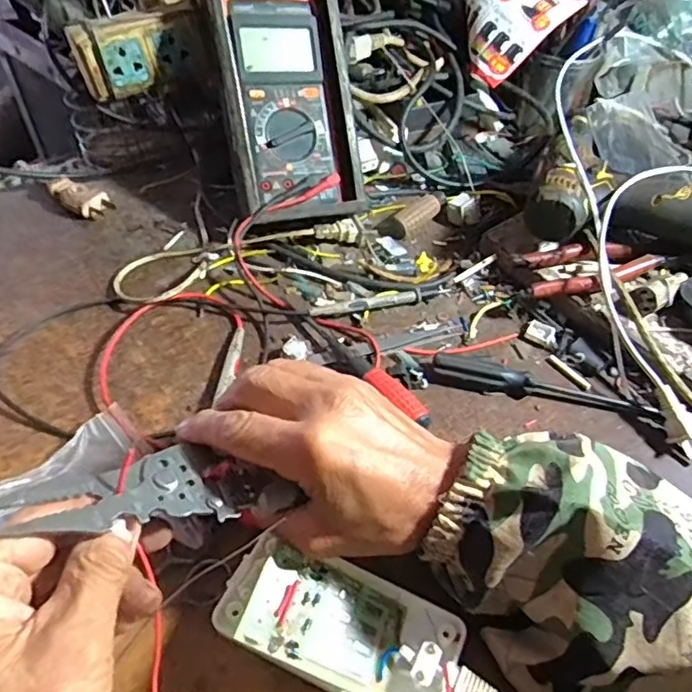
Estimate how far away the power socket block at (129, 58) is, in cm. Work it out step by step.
Endpoints: (76, 66), (201, 36)
True size ≈ 11.0 cm
Size in the image = √((201 - 76)² + (66 - 36)²) = 129 px
Focal length ≈ 590 px
Depth = focal length × true size / size in the image = 590 × 11.0 / 129 = 50.3 cm
